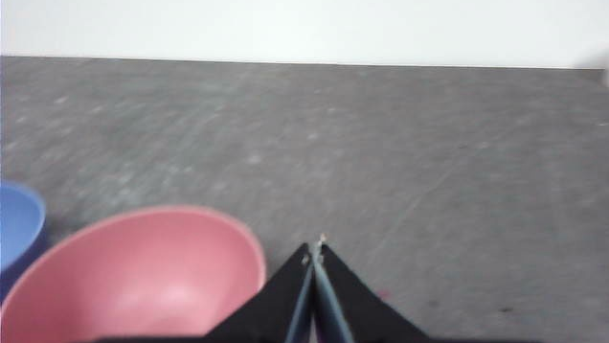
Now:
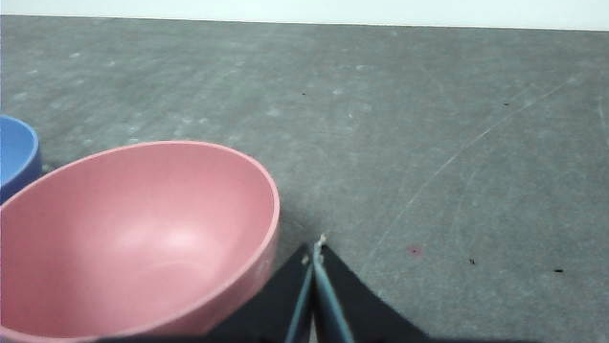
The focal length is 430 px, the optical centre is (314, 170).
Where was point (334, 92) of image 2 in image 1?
[309, 137]
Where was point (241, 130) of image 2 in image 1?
[225, 179]
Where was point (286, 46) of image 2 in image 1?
[263, 88]
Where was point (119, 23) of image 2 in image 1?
[100, 64]
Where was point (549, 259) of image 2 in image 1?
[498, 299]
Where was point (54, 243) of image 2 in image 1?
[66, 308]
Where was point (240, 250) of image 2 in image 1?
[232, 305]
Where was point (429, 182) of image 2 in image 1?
[396, 227]
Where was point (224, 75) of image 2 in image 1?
[206, 120]
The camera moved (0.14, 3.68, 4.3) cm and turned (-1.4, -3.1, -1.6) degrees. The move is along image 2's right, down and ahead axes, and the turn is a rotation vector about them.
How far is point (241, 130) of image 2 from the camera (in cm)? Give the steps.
In image 1: (225, 179)
Lens distortion: small
Without the rotation = (225, 179) rotated by (1.4, 3.1, 1.6) degrees = (249, 166)
Disparity in y = 166 - 130 = 36 px
Pixels from centre = 166 - 170 = -4 px
Depth = (focal length * move down - pixels from centre * move ahead) / disparity = (430 * 3.68 - (-4) * 4.3) / 36 = (1582.4 - (-17.2)) / 36 = 1599.6 / 36 = 44.4 cm
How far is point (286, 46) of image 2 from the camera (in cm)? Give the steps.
In image 1: (263, 88)
Lens distortion: small
Without the rotation = (263, 88) rotated by (1.4, 3.1, 1.6) degrees = (289, 76)
Disparity in y = 76 - 46 = 30 px
Pixels from centre = 76 - 170 = -94 px
Depth = (focal length * move down - pixels from centre * move ahead) / disparity = (430 * 3.68 - (-94) * 4.3) / 30 = (1582.4 - (-404.2)) / 30 = 1986.6 / 30 = 66.2 cm
